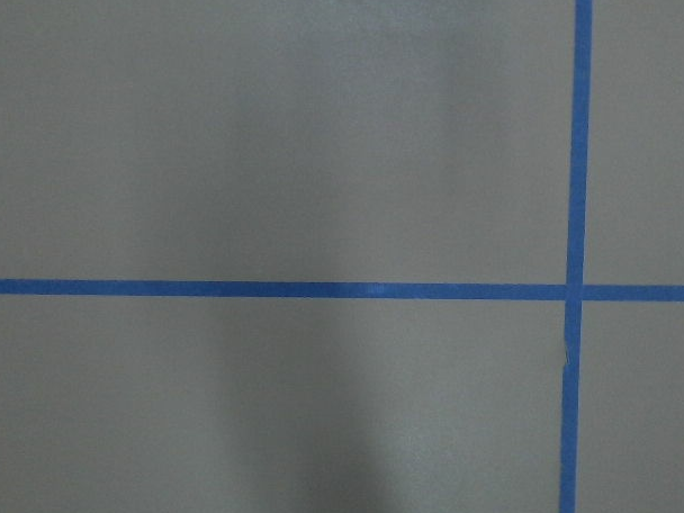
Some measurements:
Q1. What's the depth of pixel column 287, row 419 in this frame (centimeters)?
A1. 33

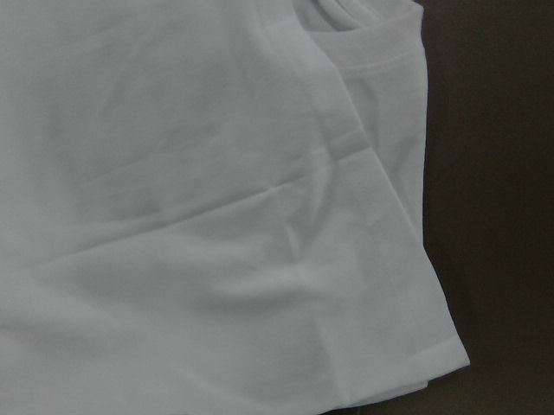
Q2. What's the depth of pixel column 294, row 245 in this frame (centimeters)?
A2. 23

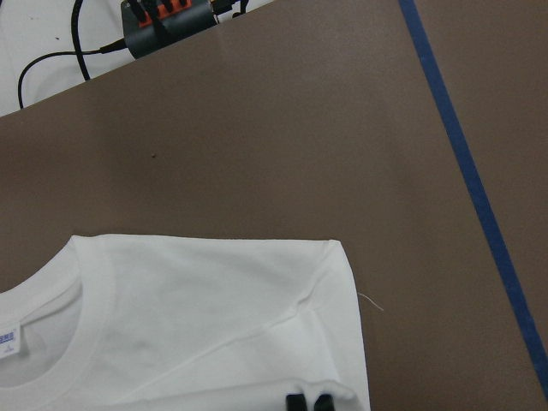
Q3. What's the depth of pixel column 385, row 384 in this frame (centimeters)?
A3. 27

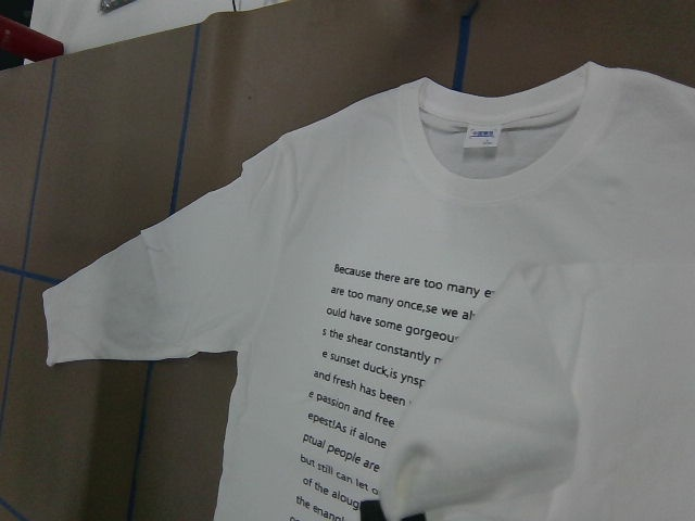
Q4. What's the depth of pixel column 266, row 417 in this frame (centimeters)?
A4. 56

